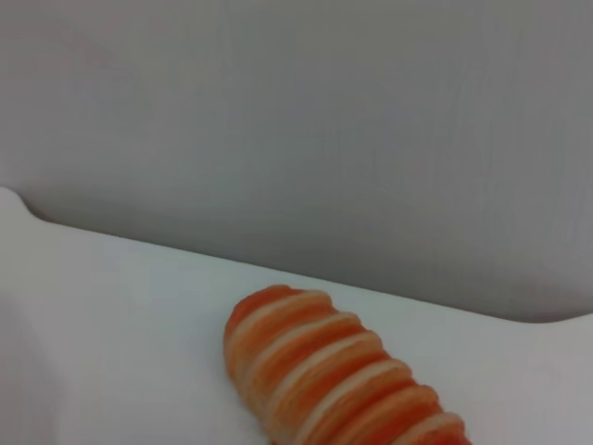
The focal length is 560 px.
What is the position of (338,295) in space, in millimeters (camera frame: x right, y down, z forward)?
(19, 39, 305)

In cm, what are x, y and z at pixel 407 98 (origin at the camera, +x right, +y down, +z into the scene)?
(4.6, -5.5, 25.0)

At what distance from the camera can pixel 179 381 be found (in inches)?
10.54

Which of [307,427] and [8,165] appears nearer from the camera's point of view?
[307,427]

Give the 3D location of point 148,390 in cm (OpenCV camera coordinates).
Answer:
(-7.2, 7.8, 26.4)

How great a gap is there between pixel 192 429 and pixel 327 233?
0.416 ft

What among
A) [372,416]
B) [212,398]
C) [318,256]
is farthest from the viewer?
[318,256]

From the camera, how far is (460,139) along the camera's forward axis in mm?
254

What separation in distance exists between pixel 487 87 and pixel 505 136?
2.5 centimetres

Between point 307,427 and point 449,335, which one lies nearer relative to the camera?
point 307,427

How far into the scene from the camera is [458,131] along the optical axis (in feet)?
0.83

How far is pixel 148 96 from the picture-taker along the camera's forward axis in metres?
0.30

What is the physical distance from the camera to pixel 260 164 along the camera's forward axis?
0.30 metres

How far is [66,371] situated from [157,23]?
17.2cm

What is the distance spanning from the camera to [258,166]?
30.3 cm

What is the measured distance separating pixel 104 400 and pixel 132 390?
0.042ft

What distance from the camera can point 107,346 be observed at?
285 mm

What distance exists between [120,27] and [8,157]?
0.15 metres

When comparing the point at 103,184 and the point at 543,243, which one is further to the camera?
the point at 103,184

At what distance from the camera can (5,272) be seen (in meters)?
0.33

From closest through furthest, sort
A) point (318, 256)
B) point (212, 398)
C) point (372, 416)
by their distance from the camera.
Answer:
1. point (372, 416)
2. point (212, 398)
3. point (318, 256)

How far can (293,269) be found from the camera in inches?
13.73

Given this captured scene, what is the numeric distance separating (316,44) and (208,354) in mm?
156
